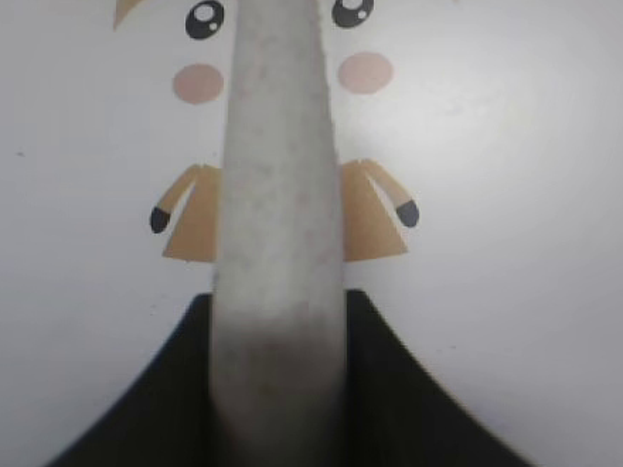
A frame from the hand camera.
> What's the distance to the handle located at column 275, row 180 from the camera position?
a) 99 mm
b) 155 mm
a
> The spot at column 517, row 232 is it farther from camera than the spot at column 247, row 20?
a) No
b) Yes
b
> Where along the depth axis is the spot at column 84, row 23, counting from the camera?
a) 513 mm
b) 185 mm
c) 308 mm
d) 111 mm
b
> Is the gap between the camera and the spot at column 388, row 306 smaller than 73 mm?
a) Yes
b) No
b
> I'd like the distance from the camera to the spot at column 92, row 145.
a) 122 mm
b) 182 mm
b
